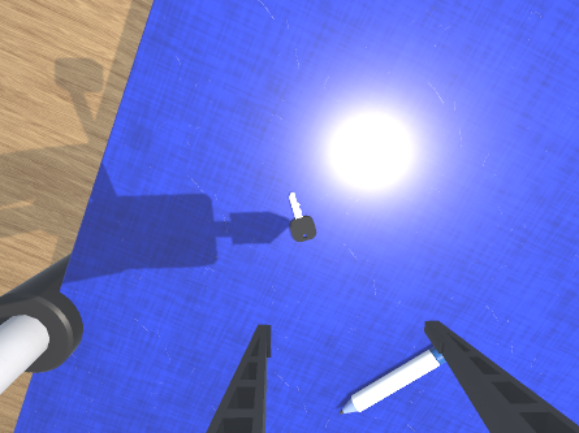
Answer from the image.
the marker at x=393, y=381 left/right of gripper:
right
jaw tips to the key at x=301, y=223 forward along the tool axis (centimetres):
15.9
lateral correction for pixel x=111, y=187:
left
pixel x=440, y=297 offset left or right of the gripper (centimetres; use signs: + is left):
-13.3
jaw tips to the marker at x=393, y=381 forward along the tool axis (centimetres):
14.1
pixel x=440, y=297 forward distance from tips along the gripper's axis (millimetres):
159
